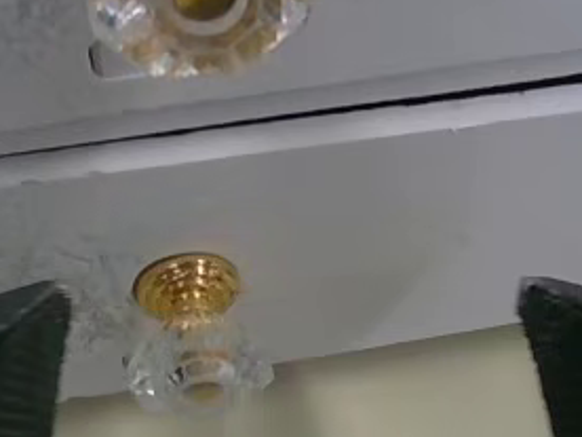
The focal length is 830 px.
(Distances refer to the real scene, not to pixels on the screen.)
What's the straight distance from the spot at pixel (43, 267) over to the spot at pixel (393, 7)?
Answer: Approximately 2.1 in.
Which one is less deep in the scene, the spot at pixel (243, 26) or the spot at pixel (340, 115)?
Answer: The spot at pixel (243, 26).
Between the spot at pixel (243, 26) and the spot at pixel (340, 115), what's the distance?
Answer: Approximately 1.3 in.
